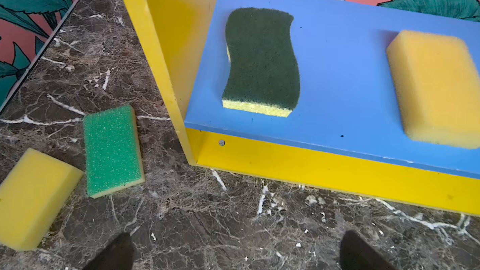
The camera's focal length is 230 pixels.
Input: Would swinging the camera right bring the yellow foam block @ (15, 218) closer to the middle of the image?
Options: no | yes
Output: no
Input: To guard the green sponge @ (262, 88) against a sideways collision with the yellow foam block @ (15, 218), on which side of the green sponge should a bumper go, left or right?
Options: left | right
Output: left
